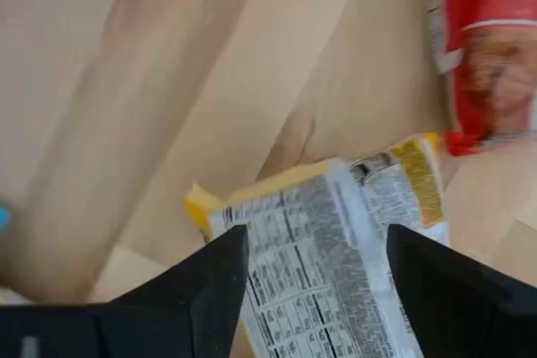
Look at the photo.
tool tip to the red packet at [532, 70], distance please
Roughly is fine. The red packet at [532, 70] is 108 mm away.
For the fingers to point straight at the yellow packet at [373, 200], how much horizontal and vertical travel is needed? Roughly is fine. Translate 21 mm to the right and 5 mm up.
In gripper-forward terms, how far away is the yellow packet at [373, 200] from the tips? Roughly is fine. That'd be 17 mm.
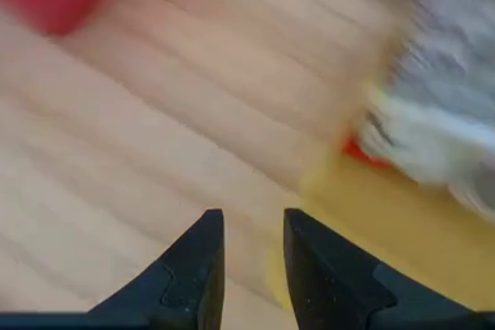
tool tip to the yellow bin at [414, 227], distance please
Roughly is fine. The yellow bin at [414, 227] is 133 mm away.
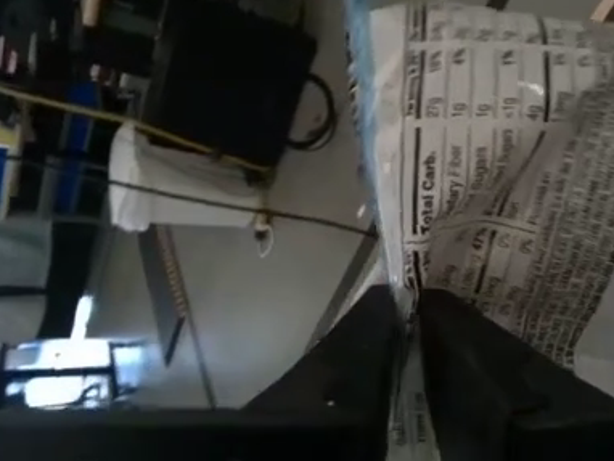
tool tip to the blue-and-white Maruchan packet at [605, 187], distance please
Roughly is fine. The blue-and-white Maruchan packet at [605, 187] is 47 mm away.
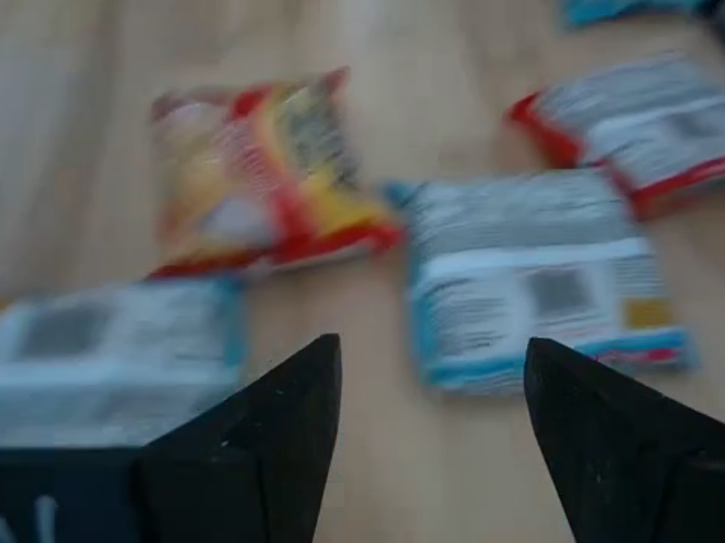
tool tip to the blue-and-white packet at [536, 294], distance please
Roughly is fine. The blue-and-white packet at [536, 294] is 124 mm away.
